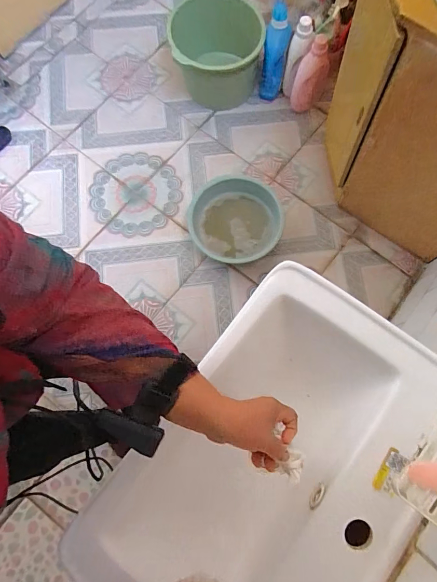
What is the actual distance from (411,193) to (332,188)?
33.9 cm

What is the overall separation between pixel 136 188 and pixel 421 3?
3.614ft

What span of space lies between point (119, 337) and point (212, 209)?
110.8 centimetres

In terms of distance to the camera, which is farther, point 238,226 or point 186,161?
point 186,161

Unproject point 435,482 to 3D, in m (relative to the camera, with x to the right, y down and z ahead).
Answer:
(0.238, 0.211, 0.331)

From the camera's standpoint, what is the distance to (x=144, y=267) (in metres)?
1.39

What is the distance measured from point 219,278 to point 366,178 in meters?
0.64

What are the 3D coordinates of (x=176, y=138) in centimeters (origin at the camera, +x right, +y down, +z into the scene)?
(-16.1, -63.9, 153.9)

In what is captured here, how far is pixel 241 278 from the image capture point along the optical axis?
1328 mm

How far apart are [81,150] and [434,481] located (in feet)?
5.47

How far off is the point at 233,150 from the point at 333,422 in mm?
1261

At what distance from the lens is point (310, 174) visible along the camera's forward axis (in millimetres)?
1409

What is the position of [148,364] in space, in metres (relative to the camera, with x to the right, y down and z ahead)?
(-0.065, 0.075, 0.338)

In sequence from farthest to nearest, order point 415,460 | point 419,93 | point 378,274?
point 378,274 > point 419,93 > point 415,460

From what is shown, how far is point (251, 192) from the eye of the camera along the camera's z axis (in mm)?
1338

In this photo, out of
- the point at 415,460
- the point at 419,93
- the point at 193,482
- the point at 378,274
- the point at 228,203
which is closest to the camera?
the point at 415,460

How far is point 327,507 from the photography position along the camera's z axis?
0.43 m

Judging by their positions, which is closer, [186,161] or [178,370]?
[178,370]

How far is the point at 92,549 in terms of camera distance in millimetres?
436

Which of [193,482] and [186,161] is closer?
[193,482]

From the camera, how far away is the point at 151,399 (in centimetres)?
33.9

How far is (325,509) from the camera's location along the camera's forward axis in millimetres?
433

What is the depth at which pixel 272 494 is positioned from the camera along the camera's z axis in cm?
48.2
